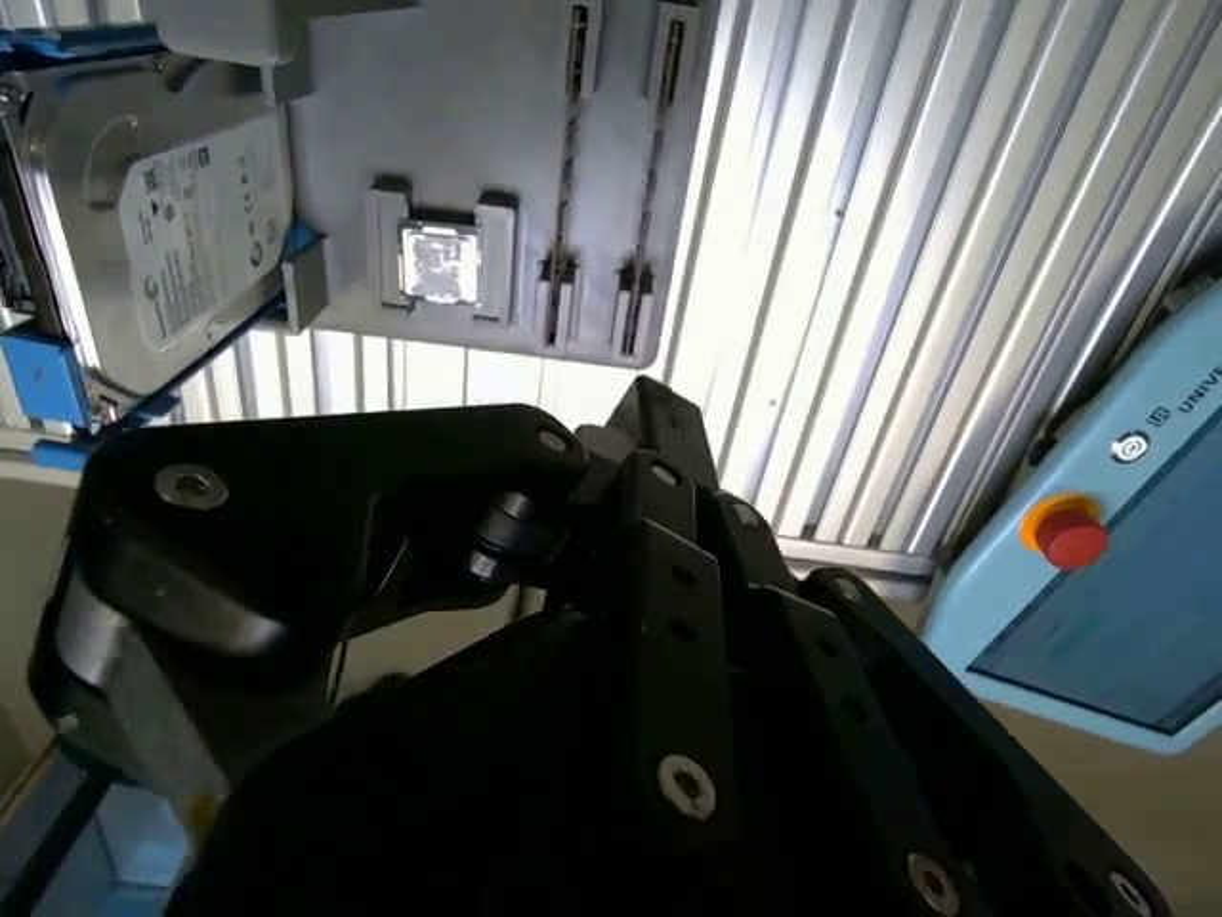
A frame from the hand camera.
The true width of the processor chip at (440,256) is thirty-four millimetres.
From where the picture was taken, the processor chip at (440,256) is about three hundred thirty-two millimetres away.
